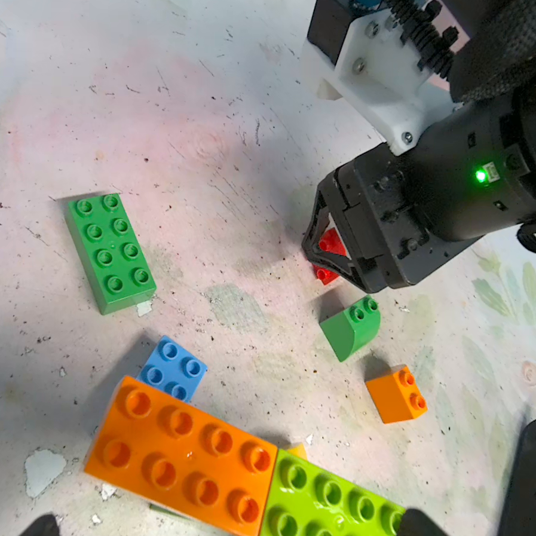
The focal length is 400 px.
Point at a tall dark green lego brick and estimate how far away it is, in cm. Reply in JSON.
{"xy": [352, 327], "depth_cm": 27.9}
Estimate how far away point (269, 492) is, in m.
0.145
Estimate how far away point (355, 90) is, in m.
0.201
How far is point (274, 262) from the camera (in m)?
0.306
